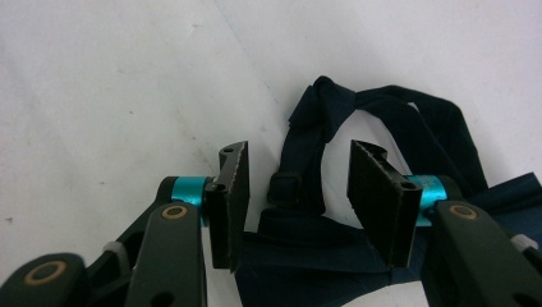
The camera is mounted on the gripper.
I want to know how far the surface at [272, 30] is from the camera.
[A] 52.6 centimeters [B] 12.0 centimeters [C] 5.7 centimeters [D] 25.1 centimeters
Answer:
B
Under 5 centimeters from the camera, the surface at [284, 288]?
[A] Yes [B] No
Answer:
B
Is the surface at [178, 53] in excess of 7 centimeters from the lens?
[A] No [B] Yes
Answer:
B
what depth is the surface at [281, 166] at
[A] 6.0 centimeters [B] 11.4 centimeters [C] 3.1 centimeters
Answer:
B
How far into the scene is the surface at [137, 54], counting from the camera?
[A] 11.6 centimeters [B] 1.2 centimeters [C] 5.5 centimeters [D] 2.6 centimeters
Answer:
A
